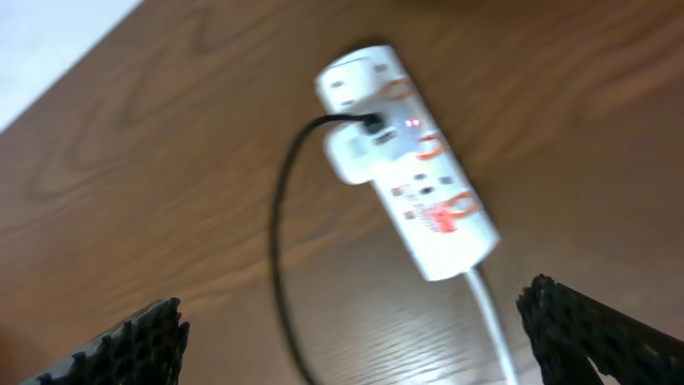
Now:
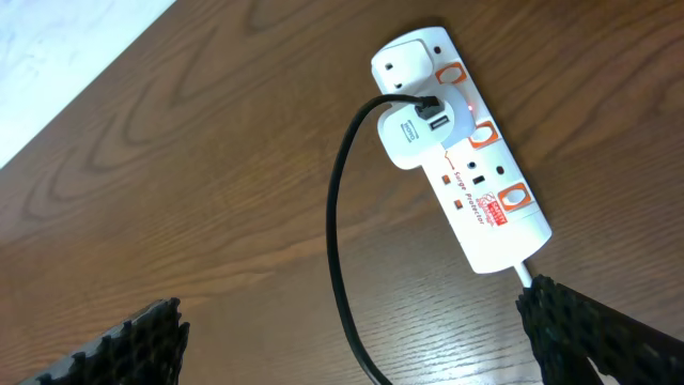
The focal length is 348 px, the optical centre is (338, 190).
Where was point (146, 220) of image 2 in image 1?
[98, 247]
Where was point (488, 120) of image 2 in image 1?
[435, 132]
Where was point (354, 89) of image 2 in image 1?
[303, 107]
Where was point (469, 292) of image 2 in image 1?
[427, 299]
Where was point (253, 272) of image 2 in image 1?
[214, 294]
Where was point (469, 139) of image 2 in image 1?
[416, 152]
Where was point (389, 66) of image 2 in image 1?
[339, 84]
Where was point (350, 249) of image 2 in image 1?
[309, 265]
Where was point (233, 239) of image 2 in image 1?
[191, 261]
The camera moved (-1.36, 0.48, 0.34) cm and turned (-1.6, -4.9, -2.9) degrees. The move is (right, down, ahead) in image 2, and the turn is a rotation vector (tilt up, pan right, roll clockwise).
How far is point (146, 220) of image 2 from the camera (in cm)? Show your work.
Match in image 1: (98, 247)
Lens distortion: small
Without the rotation = (98, 247) rotated by (1.6, 4.9, 2.9) degrees = (138, 224)
Disparity in x = 138 - 146 = -8 px, too small to triangulate
Depth by eye ≈ 46.1 cm
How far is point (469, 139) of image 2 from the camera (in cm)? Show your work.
Match in image 1: (416, 152)
Lens distortion: small
Without the rotation = (416, 152) rotated by (1.6, 4.9, 2.9) degrees = (450, 146)
Disparity in x = 450 - 469 = -19 px
Pixels from centre = 450 - 338 = 112 px
Depth = (focal length · move right - pixels from centre · move ahead) / disparity = (348 · (-1.36) - 112 · 0.34) / (-19) = (-473.28 - 38.08) / (-19) = -511.36 / (-19) = 26.9 cm
